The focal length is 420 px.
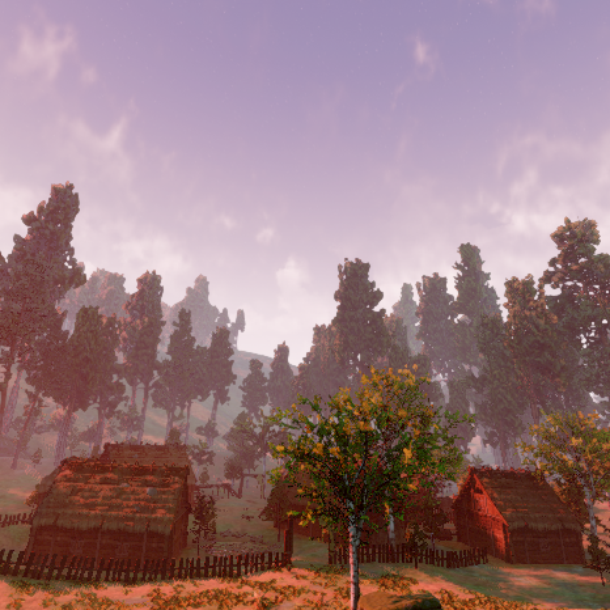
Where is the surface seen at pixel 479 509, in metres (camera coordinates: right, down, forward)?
(19.52, 23.34, 53.23)

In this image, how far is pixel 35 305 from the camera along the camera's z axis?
72.6 m

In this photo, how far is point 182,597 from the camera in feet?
83.6

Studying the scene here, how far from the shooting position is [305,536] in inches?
1938

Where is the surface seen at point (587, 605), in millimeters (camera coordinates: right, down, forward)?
(19373, 20897, 33888)

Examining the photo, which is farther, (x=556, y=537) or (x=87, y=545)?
(x=556, y=537)

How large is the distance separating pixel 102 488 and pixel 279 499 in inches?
787

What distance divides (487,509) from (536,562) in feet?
17.8

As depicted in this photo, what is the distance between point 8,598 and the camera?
22.6 meters

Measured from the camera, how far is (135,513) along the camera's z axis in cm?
3748

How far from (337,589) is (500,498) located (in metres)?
25.5

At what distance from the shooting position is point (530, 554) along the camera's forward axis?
1793 inches

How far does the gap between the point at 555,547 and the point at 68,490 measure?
4751cm

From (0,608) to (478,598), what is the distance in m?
28.5

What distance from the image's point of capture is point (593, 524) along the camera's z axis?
4918 centimetres

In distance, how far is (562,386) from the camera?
3451 inches

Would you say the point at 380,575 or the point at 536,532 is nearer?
the point at 380,575

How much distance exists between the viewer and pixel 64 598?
78.0 ft

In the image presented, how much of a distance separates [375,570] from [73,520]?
25539 mm

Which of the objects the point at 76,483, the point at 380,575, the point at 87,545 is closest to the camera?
the point at 380,575

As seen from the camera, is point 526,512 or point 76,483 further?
point 526,512

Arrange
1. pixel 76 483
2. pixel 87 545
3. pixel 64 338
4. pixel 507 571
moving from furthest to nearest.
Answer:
pixel 64 338, pixel 507 571, pixel 76 483, pixel 87 545

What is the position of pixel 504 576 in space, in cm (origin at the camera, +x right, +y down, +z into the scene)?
(1659, 2304, 4026)
